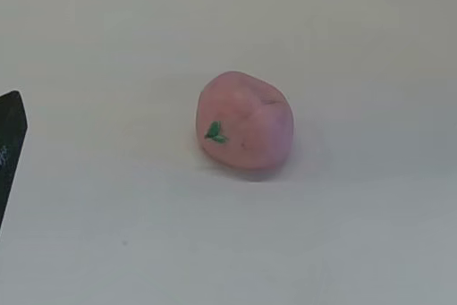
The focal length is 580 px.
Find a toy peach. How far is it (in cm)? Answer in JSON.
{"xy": [245, 121], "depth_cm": 31.5}
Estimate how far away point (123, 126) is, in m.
0.370
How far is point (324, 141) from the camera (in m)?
0.356
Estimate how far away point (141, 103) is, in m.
0.388
